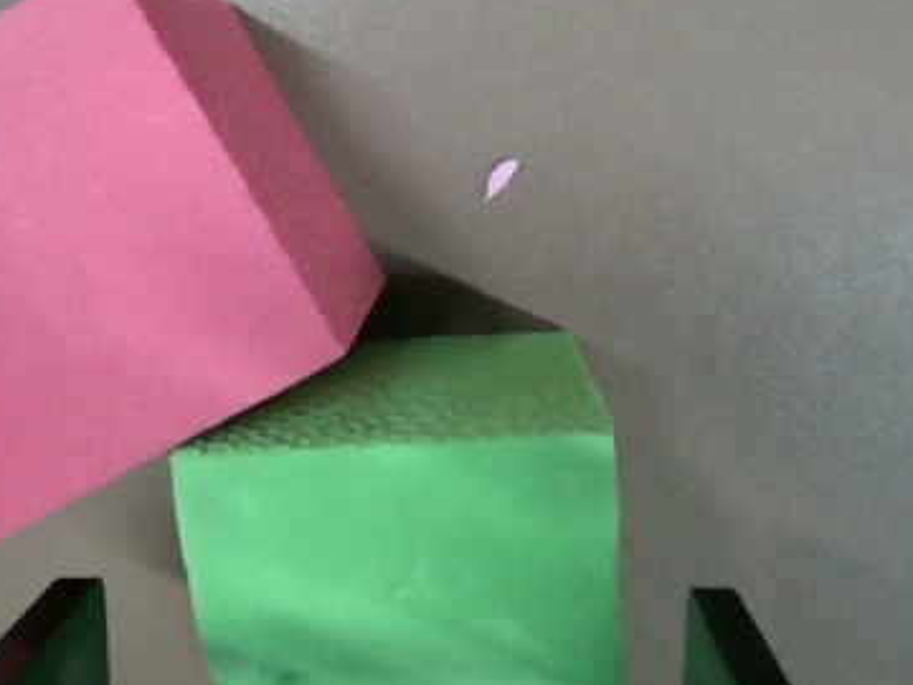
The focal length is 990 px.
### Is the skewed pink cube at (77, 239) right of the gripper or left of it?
left

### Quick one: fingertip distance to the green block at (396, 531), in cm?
4.0 cm

